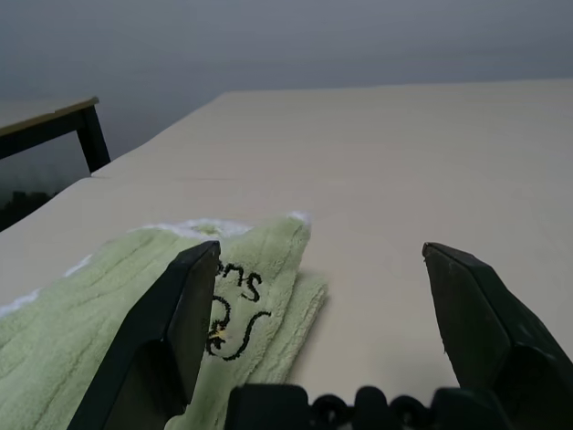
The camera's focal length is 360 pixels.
Identify whichever of the surface at (255, 40) and the surface at (457, 418) lies farther from the camera.
Answer:
the surface at (255, 40)
Compared with the surface at (175, 57), is the surface at (442, 16) farther from the camera? (yes/no)
Answer:
no
Could you work out the distance between the surface at (442, 16) and the surface at (219, 204)?
Answer:
about 31.1 in
In the actual world, the surface at (255, 40) is how far from the surface at (390, 85)?
Answer:
about 15.6 in
